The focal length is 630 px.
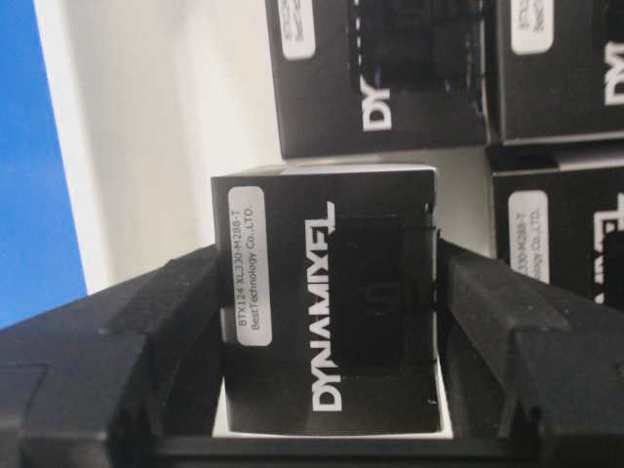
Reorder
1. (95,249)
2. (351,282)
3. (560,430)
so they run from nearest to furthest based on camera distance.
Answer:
(560,430) → (351,282) → (95,249)

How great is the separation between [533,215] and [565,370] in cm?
6.8

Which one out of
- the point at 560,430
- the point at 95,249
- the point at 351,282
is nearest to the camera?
the point at 560,430

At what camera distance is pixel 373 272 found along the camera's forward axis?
0.12 meters

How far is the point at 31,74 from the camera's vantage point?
0.21 meters

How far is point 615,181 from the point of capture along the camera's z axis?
0.13m

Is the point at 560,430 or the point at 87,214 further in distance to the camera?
the point at 87,214

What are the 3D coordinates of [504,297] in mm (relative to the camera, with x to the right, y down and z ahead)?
(33, 9, 105)

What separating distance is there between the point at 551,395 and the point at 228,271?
0.07 metres

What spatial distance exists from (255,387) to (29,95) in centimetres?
14.6

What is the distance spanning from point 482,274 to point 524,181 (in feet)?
0.11

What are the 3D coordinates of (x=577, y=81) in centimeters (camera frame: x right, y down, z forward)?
(5.6, -3.3, 13.1)

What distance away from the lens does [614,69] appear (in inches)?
5.09

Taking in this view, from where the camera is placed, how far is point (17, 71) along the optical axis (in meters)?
0.21

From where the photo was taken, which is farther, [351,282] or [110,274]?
[110,274]

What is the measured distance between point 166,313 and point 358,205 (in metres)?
0.04

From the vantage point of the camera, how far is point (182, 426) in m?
0.12

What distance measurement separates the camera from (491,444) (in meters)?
0.08

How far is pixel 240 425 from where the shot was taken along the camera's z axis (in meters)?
0.13

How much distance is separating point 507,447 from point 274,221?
6.1 centimetres

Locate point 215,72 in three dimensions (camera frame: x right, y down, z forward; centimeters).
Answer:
(-2.9, -5.3, 19.7)

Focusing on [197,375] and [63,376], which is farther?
[197,375]

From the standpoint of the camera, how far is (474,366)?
0.12 metres
